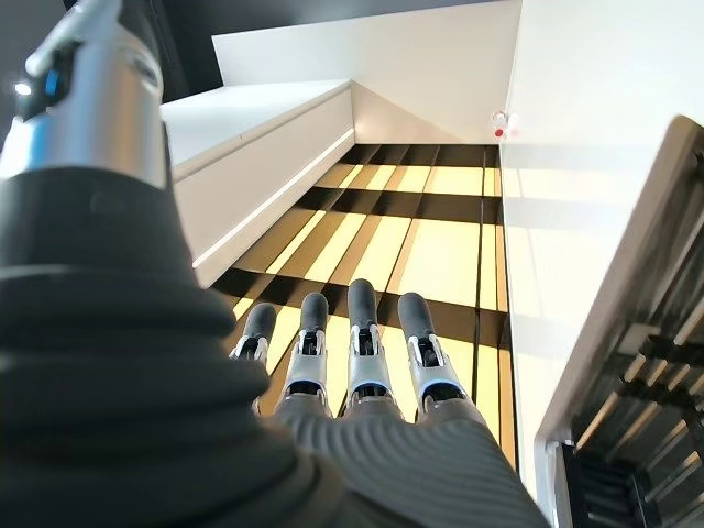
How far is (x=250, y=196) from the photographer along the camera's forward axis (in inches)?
42.44

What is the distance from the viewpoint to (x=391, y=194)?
134.1cm

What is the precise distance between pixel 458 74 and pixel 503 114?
0.26 meters

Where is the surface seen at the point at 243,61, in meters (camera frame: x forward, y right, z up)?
(1.950, -0.470, 1.043)

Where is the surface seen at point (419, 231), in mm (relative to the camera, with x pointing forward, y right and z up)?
(1109, 299, 48)

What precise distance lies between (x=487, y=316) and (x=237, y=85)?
1902mm

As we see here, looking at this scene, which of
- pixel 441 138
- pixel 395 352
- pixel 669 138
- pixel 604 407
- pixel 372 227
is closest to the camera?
pixel 669 138

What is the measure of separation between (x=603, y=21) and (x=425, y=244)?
0.68 metres

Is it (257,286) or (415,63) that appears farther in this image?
(415,63)

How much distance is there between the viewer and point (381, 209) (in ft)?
4.19

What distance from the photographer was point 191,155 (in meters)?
0.86

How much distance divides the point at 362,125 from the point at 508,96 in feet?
2.21

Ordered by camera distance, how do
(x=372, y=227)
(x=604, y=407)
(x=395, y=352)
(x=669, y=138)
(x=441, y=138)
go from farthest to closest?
(x=441, y=138) > (x=372, y=227) > (x=395, y=352) > (x=604, y=407) > (x=669, y=138)

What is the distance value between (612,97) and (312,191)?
3.796 ft

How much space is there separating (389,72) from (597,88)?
136.2 cm

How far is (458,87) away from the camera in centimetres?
150.9

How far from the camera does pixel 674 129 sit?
0.22m

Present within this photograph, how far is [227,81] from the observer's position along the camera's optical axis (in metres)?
2.07

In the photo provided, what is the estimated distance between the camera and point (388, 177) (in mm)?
1492

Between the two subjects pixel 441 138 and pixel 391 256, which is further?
pixel 441 138

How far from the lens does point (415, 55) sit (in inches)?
60.11

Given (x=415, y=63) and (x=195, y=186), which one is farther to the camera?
(x=415, y=63)

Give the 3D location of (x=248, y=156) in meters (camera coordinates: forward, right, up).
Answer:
(1.047, -0.242, 0.273)
